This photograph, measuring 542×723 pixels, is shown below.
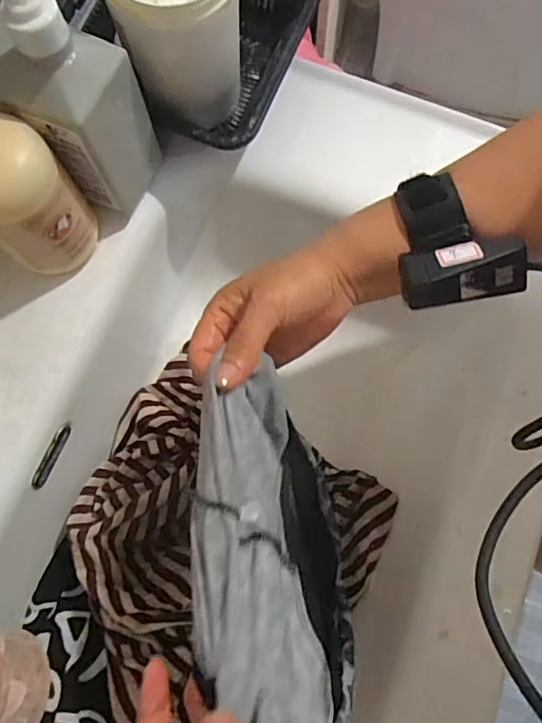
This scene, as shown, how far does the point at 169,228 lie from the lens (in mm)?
498

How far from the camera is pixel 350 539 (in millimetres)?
473

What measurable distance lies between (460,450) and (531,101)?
3.585ft

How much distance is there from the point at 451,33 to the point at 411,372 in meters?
0.881

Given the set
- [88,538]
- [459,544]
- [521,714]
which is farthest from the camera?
[521,714]

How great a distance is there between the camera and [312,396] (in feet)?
1.807

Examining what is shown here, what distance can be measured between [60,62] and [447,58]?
43.12 inches

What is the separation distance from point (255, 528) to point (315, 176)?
0.310 m

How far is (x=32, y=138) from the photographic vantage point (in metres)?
0.342

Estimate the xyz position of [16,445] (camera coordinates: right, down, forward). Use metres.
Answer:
(-0.191, 0.063, 0.426)

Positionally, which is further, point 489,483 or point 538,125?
point 489,483

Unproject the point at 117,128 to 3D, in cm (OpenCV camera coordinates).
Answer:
(-10.4, -15.9, 37.2)

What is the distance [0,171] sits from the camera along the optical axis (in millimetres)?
330

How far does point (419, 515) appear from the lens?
0.538 metres

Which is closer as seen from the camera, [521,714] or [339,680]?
[339,680]

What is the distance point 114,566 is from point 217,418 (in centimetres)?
24.2

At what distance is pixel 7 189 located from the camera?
13.26 inches

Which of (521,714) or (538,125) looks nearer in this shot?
(538,125)

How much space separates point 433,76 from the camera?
1.243m

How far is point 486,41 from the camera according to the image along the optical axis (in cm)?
106.9

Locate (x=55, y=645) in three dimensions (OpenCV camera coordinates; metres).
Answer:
(-0.189, 0.250, 0.506)

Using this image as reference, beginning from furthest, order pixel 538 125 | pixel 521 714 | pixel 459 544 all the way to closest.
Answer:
pixel 521 714 → pixel 459 544 → pixel 538 125

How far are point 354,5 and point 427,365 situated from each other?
3.551 feet
